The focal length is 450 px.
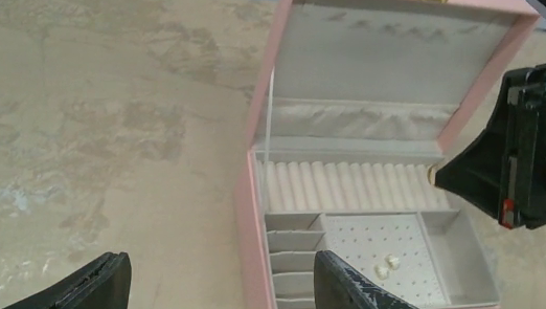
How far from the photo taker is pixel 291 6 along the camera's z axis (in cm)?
35.7

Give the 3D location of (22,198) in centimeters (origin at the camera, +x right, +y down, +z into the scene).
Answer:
(-25.4, 4.4, 43.5)

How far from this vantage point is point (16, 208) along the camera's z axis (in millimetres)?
427

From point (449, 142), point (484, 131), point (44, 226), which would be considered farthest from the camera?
point (449, 142)

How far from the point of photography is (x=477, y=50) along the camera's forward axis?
438mm

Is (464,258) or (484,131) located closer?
(484,131)

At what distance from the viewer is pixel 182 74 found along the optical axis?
58.2cm

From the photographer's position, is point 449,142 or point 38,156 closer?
point 38,156

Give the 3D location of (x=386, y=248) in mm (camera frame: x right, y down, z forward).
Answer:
(108, 91, 433)

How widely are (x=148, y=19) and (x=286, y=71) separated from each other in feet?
0.999

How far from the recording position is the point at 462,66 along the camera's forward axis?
1.478 ft

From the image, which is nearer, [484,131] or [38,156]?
[484,131]

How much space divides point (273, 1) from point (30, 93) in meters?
0.387

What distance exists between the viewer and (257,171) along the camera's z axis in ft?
1.440

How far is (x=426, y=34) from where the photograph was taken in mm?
408

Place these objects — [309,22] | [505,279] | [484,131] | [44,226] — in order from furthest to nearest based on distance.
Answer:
[505,279] > [44,226] > [309,22] > [484,131]

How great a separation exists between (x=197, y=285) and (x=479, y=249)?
0.925ft

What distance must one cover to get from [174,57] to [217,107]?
0.313 feet

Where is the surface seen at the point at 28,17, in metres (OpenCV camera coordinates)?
(-0.313, -0.175, 0.566)

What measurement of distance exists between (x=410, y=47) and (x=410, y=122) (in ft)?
0.314

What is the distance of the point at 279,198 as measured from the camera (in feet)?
1.437

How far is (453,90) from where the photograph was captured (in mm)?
473

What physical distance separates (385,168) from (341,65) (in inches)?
5.48
